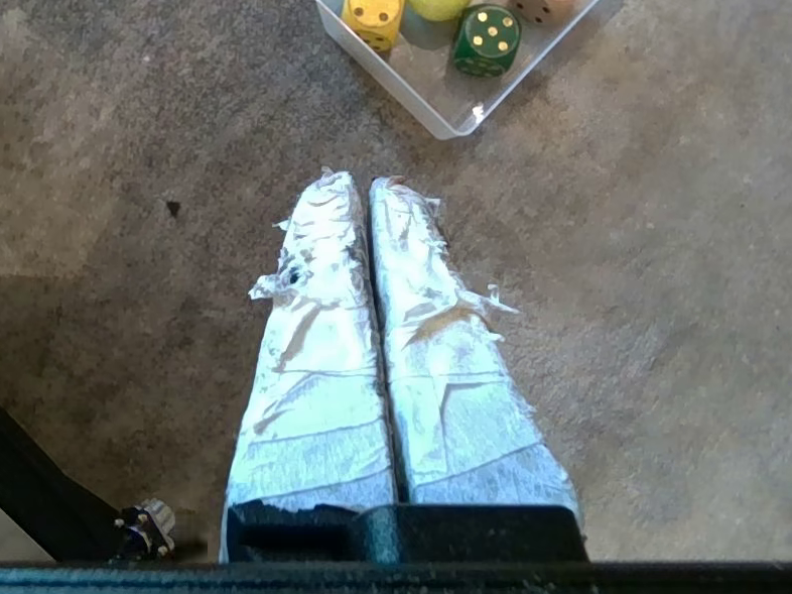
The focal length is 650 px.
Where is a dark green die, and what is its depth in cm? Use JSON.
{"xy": [486, 48], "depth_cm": 55.5}
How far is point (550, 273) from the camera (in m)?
0.597
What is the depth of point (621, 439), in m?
0.589
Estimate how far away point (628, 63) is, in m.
0.612
